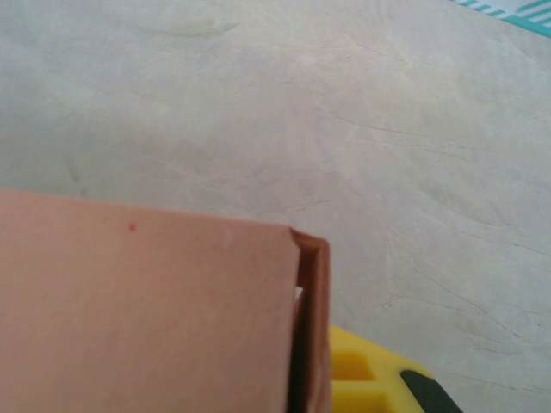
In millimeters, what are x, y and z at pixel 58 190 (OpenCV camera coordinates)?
(-99, -8, 156)

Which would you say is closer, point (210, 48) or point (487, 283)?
point (487, 283)

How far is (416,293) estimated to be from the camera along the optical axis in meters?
0.159

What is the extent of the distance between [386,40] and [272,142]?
126 mm

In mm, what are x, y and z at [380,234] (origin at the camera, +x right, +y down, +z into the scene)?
(55, 13, 170)

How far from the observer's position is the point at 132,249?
6.1 centimetres

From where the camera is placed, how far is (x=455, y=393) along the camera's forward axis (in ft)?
0.467

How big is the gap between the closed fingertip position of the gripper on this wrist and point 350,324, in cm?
6.7

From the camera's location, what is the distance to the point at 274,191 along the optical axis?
172mm

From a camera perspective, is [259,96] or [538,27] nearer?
[259,96]

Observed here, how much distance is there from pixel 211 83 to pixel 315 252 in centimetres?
15.5

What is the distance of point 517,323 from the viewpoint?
0.159 m

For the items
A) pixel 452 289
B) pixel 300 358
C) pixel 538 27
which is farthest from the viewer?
pixel 538 27

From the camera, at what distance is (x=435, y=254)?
0.169 meters

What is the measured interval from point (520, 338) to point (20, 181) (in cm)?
24.4

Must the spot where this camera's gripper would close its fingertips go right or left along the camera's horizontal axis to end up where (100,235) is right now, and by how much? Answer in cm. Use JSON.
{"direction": "left", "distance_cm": 3.3}

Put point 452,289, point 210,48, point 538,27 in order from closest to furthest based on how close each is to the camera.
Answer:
point 452,289
point 210,48
point 538,27

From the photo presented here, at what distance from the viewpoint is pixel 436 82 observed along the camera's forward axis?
0.224 metres

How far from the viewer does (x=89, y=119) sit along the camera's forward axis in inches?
6.91

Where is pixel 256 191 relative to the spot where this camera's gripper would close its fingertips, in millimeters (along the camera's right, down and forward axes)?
(-9, -43, 78)

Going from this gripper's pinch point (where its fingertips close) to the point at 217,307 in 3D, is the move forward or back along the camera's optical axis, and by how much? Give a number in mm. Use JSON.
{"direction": "back", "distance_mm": 33}

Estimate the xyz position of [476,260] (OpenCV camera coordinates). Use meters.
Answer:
(0.104, 0.027, 0.171)

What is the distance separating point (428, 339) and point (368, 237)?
53mm

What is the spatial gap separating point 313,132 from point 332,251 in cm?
7.1

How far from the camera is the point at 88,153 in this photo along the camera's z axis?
0.167m
